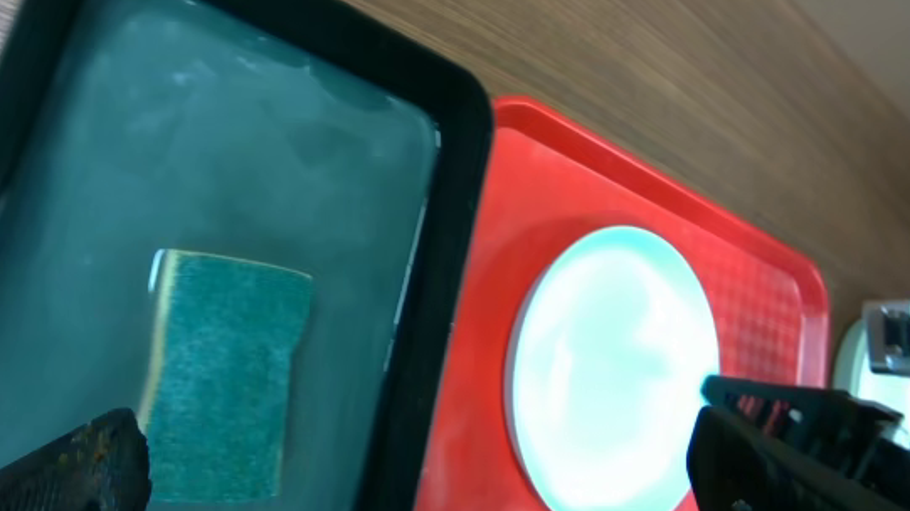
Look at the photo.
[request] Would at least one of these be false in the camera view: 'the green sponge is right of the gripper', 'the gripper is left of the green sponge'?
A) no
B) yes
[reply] B) yes
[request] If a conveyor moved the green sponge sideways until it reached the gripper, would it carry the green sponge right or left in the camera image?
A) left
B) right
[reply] B) right
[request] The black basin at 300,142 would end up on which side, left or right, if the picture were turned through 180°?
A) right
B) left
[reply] A) right
